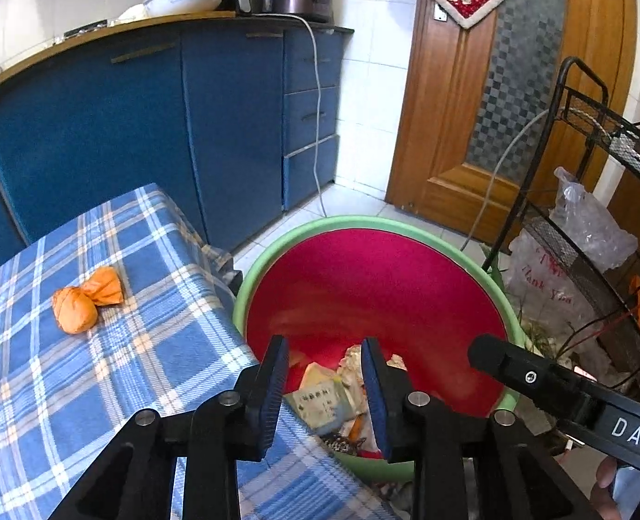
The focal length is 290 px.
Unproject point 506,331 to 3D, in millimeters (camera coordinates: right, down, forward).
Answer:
(163, 62, 206)

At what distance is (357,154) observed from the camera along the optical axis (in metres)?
1.286

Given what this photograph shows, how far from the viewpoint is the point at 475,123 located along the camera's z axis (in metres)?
0.873

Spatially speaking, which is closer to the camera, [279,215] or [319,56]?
[319,56]

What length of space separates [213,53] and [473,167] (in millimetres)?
992

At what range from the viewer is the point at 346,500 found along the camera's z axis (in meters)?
0.100

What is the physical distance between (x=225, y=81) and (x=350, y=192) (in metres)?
0.871

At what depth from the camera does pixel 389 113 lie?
1087 millimetres

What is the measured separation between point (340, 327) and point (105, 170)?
570mm

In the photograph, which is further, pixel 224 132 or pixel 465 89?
pixel 465 89

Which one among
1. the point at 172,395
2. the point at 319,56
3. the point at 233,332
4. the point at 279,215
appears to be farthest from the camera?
the point at 279,215

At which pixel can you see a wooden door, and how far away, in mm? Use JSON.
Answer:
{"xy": [496, 91], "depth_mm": 756}

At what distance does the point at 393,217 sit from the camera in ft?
4.105

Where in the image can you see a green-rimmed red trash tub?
(445, 240)

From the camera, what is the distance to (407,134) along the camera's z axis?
1031 mm

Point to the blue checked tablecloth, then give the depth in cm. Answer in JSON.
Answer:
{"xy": [148, 351], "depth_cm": 15.4}

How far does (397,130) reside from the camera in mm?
1117

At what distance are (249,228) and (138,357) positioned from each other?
2.994ft

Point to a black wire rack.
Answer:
(574, 252)

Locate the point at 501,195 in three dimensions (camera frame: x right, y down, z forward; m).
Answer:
(0.722, -0.262, 0.954)

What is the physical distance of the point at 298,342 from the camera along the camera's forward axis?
37.6 cm
